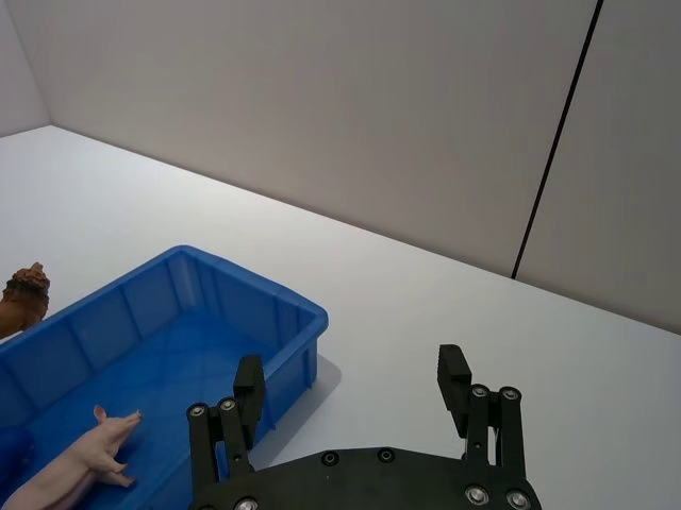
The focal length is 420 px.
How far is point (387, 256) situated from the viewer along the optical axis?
512 mm

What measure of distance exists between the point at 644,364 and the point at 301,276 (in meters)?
0.342

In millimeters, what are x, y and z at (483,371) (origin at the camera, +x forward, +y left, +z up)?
(370, -129, -103)

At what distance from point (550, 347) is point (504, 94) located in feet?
0.802

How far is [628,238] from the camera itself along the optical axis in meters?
0.398

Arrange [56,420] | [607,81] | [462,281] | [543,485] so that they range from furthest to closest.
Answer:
[462,281]
[607,81]
[56,420]
[543,485]

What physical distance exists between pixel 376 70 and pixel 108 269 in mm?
379

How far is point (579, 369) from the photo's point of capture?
37.0 cm

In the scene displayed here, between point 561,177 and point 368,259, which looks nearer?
point 561,177

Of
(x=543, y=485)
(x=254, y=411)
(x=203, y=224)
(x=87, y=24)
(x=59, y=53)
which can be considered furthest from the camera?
(x=59, y=53)

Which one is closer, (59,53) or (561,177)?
(561,177)

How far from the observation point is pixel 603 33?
0.334 meters

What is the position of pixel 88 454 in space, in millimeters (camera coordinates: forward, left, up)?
(269, 162, -129)

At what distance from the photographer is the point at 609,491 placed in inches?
11.22

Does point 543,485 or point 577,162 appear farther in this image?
point 577,162

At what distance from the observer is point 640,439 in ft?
1.036

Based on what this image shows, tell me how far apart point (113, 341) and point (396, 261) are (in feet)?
1.007

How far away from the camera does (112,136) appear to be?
78.7 centimetres

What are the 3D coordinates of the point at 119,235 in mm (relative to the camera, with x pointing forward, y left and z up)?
(543, 285, 27)

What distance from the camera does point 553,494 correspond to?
283 millimetres

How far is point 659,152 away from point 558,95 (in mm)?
96

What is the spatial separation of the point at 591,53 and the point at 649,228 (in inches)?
6.63

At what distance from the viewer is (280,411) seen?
32.5 centimetres
